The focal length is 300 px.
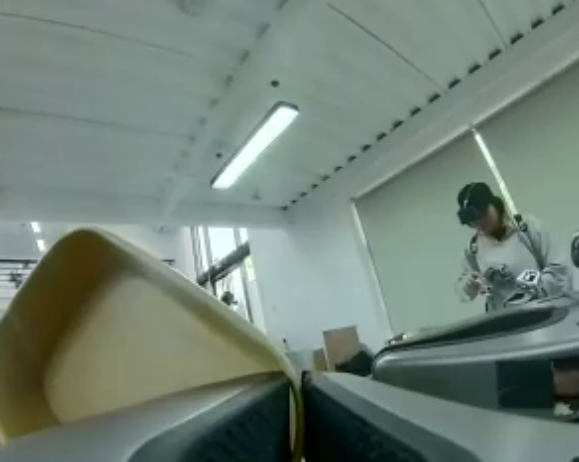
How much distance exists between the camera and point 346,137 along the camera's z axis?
3804 millimetres

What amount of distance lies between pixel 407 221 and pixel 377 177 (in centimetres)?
76.2

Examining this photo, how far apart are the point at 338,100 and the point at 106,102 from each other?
2.316 metres

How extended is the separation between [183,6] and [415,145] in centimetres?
319.3

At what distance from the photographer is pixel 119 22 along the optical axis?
169.7 cm

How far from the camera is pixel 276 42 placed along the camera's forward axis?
2081 millimetres

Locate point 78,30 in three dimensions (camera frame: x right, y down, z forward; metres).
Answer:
(-1.490, -1.406, 1.620)

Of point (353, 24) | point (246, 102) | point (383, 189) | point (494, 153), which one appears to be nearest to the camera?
point (353, 24)

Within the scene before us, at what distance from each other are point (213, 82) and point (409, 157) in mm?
2715

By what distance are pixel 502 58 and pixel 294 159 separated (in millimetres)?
2942

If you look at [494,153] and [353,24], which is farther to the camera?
[494,153]

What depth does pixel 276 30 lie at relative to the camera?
2061 millimetres

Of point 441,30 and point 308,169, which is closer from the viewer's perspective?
point 441,30

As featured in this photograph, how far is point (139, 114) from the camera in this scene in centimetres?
252.6

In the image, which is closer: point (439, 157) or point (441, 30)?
point (441, 30)

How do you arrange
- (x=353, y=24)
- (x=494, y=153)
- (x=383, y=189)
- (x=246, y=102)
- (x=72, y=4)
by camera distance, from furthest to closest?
(x=383, y=189) → (x=494, y=153) → (x=246, y=102) → (x=353, y=24) → (x=72, y=4)

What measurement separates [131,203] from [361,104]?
3.230 metres

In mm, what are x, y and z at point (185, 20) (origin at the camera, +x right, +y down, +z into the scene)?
(-764, -1533, 1860)

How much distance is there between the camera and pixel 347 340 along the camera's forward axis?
473.0cm

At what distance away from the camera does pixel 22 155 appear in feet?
7.869

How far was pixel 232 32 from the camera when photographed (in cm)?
206.9

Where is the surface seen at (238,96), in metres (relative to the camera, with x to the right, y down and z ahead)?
(-0.463, -1.230, 2.573)

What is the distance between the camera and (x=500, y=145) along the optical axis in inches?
125.12
